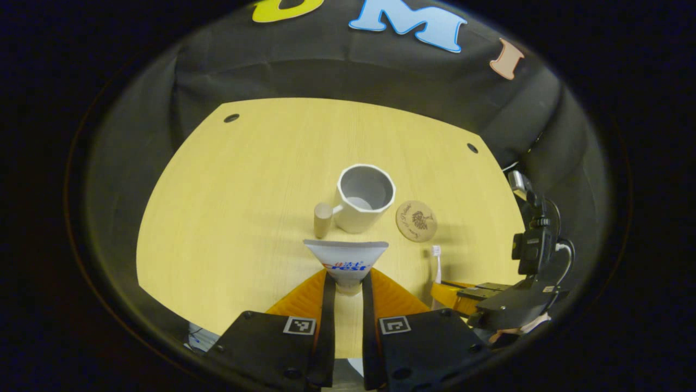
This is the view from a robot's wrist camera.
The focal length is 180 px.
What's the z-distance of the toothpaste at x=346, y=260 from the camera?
9.0cm

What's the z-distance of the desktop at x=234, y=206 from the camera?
26.3cm

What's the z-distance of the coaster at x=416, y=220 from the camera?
29.9cm

